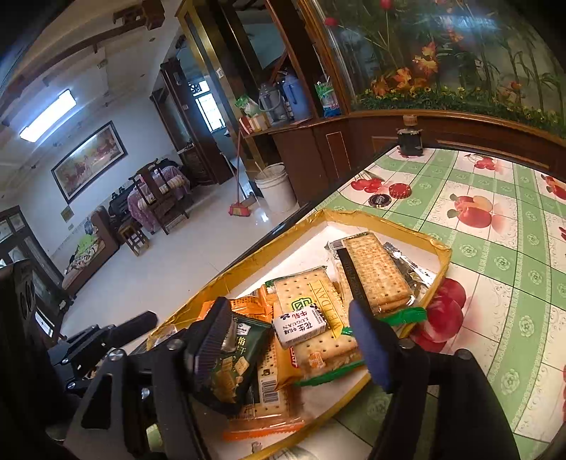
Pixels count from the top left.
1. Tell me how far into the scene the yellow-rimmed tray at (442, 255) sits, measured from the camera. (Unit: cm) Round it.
16 centimetres
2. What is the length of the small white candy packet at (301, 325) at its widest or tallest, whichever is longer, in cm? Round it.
3 centimetres
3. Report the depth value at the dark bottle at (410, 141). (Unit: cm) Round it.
39 centimetres
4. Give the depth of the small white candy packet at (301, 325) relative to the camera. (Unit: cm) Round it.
14 centimetres
